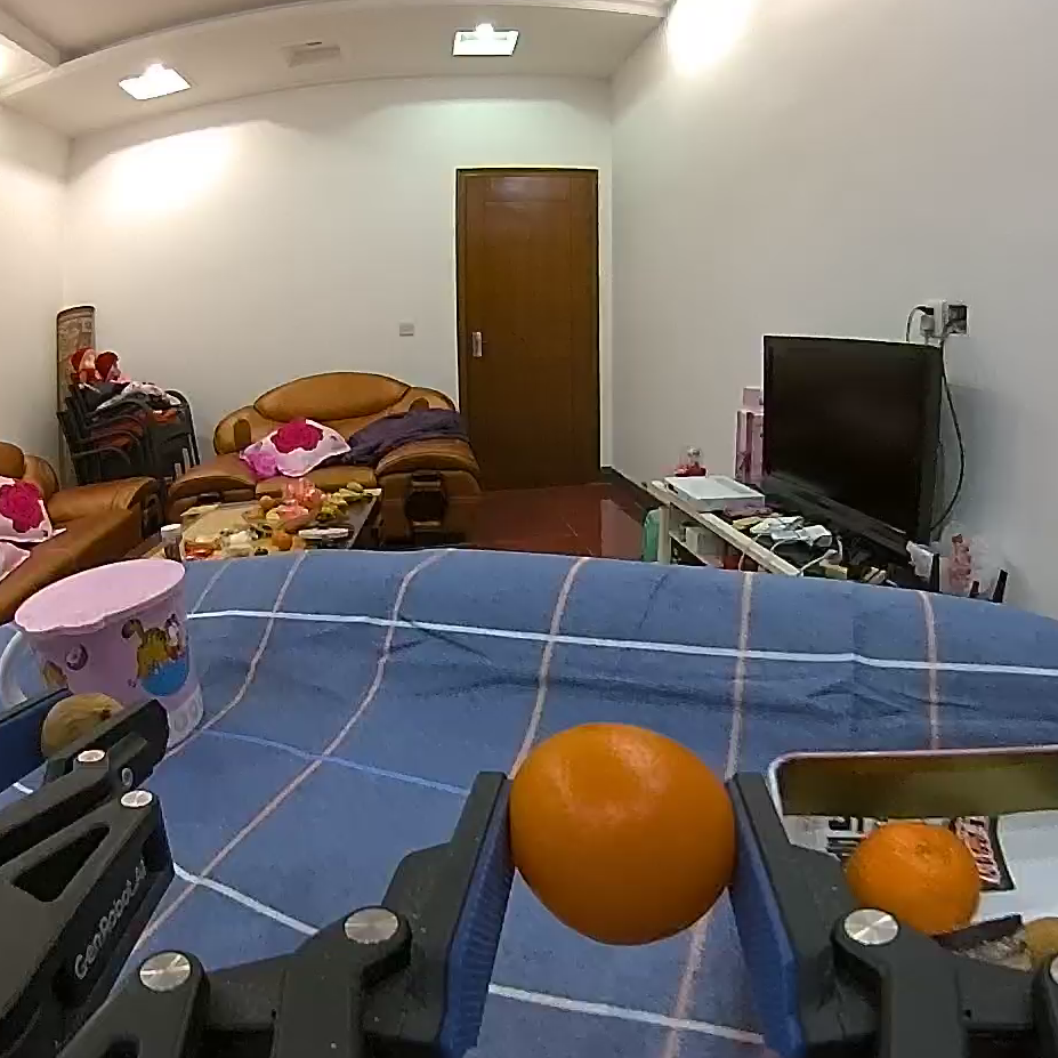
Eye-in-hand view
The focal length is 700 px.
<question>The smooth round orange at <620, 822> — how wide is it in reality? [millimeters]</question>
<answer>The smooth round orange at <620, 822> has a width of 35 mm.</answer>
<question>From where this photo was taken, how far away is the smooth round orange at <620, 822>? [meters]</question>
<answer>In camera coordinates, the smooth round orange at <620, 822> has a depth of 0.100 m.</answer>
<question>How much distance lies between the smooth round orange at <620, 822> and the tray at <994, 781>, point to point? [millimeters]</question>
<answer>Taking depth into account, the smooth round orange at <620, 822> and the tray at <994, 781> are 199 mm apart.</answer>
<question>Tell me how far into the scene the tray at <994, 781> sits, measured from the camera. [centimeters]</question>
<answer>In this image, the depth of the tray at <994, 781> is roughly 23.3 cm.</answer>
